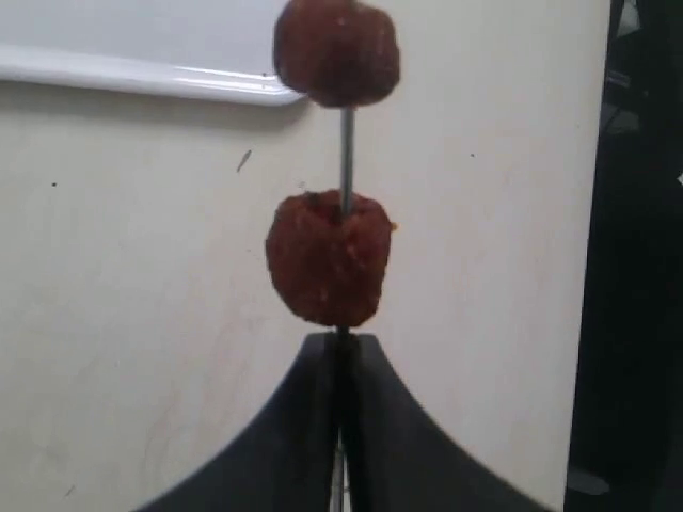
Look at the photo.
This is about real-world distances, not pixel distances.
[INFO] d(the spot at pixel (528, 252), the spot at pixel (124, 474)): 23.9cm.
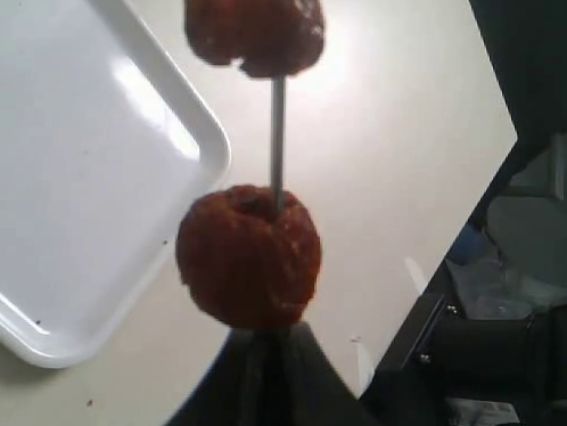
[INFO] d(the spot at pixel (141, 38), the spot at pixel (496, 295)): 213.2cm.
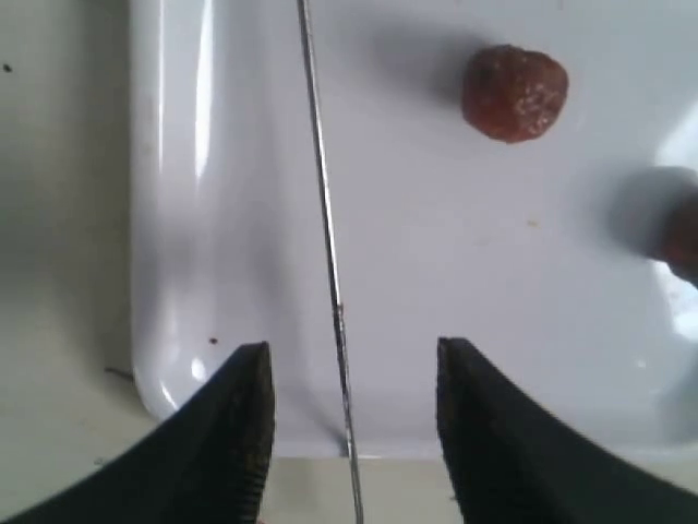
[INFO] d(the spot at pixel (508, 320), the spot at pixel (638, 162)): 5.3cm.
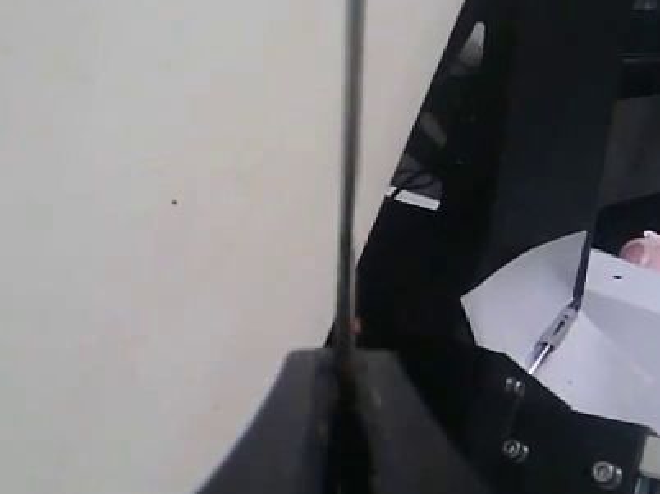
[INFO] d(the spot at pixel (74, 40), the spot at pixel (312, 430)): 19.4cm.
